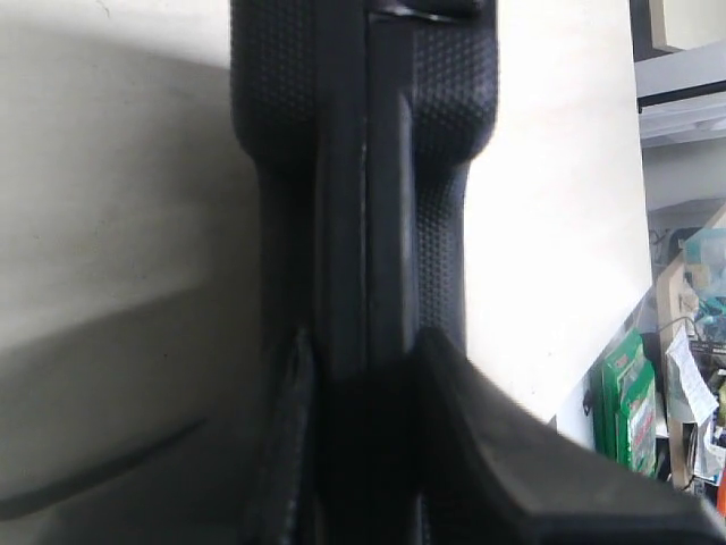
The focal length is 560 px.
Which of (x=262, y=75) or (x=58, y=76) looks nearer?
(x=262, y=75)

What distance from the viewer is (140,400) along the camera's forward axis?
0.238 m

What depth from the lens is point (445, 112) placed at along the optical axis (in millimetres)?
118

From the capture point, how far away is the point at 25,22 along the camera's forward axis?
0.210m

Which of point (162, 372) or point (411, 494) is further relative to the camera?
point (162, 372)

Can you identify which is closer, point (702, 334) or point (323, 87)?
point (323, 87)

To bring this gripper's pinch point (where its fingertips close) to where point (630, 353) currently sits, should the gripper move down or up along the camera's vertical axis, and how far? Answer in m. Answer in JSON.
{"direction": "down", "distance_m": 0.160}

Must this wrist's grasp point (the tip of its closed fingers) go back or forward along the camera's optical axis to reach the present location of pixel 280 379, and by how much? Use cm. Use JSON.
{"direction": "back", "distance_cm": 2.7}

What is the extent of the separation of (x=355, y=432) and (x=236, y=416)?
0.105 feet

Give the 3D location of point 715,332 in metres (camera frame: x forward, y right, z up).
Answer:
(1.269, 0.797, -0.191)

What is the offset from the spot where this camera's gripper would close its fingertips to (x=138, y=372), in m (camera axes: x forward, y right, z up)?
(0.118, -0.095, -0.021)

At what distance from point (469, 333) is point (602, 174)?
0.388m

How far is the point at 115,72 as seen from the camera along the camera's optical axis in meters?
0.235

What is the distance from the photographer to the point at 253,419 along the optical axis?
0.080 meters

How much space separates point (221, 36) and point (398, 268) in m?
0.213

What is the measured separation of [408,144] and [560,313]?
54.1 centimetres

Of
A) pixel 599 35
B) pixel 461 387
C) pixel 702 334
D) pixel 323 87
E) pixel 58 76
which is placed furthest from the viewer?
pixel 702 334

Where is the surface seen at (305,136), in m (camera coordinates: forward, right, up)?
(0.117, -0.011, 0.023)

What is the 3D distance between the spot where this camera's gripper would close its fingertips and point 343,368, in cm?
1.6

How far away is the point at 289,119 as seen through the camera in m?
0.114

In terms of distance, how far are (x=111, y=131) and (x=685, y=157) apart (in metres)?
2.561

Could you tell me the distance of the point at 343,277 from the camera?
109 mm

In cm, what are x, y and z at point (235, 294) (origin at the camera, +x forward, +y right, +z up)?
(27.7, -6.2, -2.3)

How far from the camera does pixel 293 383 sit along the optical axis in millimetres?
92

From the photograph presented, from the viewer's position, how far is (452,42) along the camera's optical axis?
11.9 centimetres

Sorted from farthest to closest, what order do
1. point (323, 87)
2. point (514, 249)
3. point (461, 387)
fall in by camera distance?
point (514, 249), point (323, 87), point (461, 387)

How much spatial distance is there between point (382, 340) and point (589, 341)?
24.81 inches
